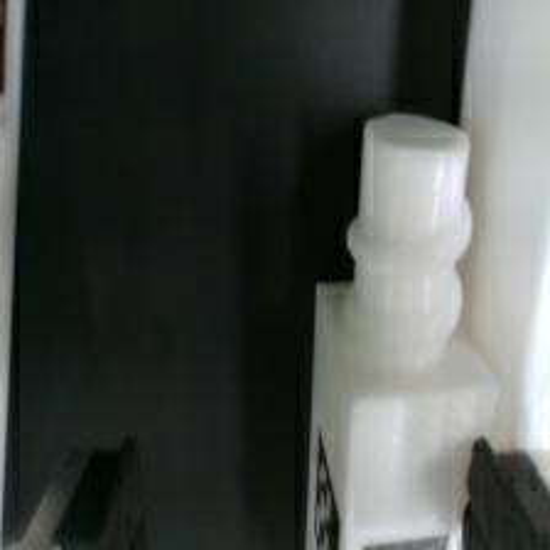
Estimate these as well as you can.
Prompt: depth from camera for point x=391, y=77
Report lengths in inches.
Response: approximately 3.6 in

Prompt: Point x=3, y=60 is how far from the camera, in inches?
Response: approximately 2.9 in

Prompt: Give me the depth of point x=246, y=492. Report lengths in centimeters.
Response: approximately 11.3 cm

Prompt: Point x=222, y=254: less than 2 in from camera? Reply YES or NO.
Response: NO

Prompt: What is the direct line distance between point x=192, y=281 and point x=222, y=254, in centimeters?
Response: approximately 0.8 cm

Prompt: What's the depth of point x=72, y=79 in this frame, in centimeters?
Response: approximately 8.2 cm

